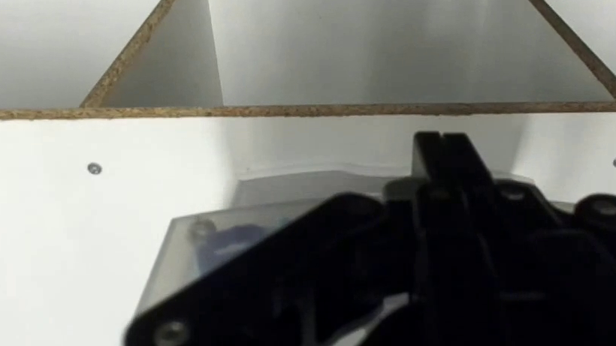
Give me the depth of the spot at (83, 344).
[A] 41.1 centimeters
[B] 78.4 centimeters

[A]

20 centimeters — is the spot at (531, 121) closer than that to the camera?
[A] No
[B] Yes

[A]

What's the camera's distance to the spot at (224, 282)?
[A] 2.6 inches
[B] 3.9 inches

[B]

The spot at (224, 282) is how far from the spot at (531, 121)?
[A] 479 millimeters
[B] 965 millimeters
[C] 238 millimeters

[C]

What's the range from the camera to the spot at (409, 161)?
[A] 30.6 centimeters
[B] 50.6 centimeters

[A]

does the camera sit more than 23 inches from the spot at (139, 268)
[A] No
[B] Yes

[A]

